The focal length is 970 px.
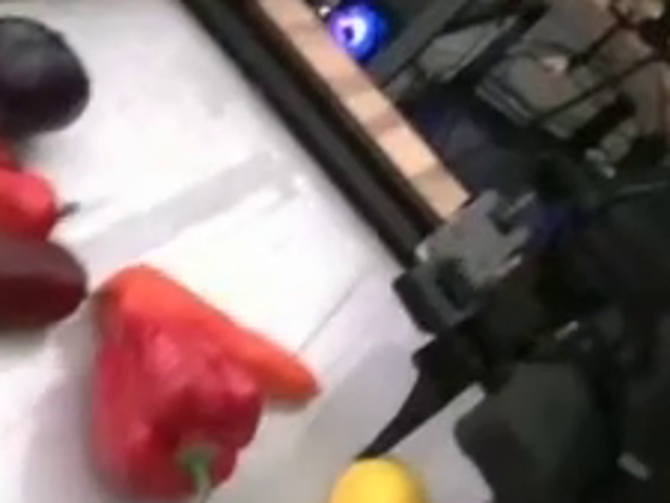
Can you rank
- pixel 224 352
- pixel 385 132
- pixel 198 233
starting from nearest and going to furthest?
1. pixel 224 352
2. pixel 198 233
3. pixel 385 132

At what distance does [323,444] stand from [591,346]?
0.189 m

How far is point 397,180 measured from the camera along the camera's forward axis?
0.778 m

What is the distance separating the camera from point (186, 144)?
2.059 ft

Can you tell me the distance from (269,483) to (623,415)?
0.187 metres

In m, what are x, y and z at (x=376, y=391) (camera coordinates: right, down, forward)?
(0.024, 0.087, 0.609)

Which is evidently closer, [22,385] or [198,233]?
[22,385]

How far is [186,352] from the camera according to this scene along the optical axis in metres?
0.419

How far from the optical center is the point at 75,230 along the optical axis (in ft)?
1.661

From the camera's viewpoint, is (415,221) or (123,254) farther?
(415,221)

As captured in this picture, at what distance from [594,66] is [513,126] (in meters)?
1.029

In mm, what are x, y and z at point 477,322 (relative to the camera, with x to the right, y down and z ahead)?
(66, 34, 462)

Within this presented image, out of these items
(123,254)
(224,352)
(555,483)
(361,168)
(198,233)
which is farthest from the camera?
(361,168)

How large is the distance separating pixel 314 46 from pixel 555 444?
0.555m

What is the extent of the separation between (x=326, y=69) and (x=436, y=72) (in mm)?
2058

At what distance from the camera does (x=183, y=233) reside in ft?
1.870

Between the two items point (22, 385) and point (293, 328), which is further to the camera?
point (293, 328)

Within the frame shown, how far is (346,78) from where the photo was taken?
868 mm

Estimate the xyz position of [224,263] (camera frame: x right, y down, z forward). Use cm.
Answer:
(-6.8, 0.7, 58.0)

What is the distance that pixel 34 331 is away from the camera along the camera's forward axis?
1.453 feet

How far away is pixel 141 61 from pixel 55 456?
327 millimetres

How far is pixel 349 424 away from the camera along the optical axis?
0.570 meters

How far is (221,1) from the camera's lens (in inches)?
30.20
